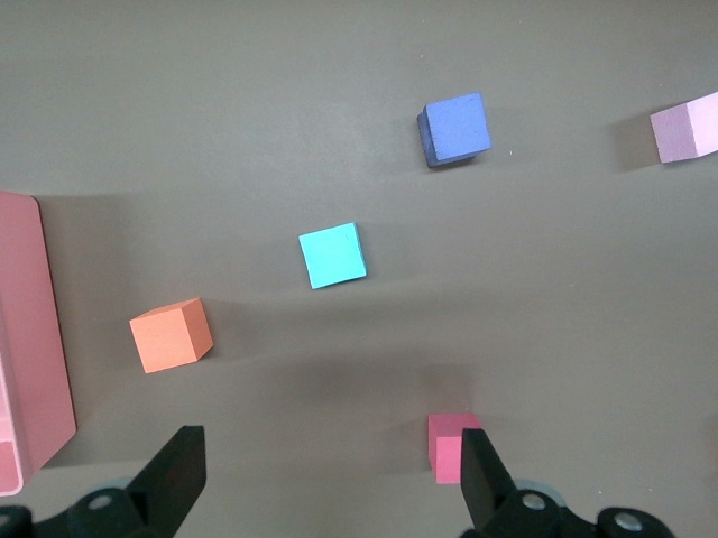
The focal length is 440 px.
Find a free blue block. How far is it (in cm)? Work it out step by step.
Location: (332, 249)
Edges: (305, 262), (360, 248)
Size in the image = √((360 − 305)² + (262 − 248)²) = 57 px
Actual size ≈ 6.1 cm
Depth = focal length × actual size / size in the image = 440 × 6.1 / 57 = 47.1 cm
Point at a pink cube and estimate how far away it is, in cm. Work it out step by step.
Location: (444, 426)
Edges: (454, 414), (454, 483)
Size in the image = 483 − 414 = 69 px
Actual size ≈ 8.0 cm
Depth = focal length × actual size / size in the image = 440 × 8.0 / 69 = 51.0 cm
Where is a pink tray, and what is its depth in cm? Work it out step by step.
Location: (36, 402)
Edges: (38, 207), (38, 469)
Size in the image = 469 − 207 = 262 px
Actual size ≈ 29.6 cm
Depth = focal length × actual size / size in the image = 440 × 29.6 / 262 = 49.7 cm
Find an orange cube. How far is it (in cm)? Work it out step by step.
Location: (173, 336)
Edges: (137, 346), (208, 325)
Size in the image = √((208 − 137)² + (346 − 325)²) = 74 px
Actual size ≈ 8.1 cm
Depth = focal length × actual size / size in the image = 440 × 8.1 / 74 = 48.2 cm
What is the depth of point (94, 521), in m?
0.098
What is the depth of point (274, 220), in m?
0.521
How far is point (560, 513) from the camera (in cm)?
10.0
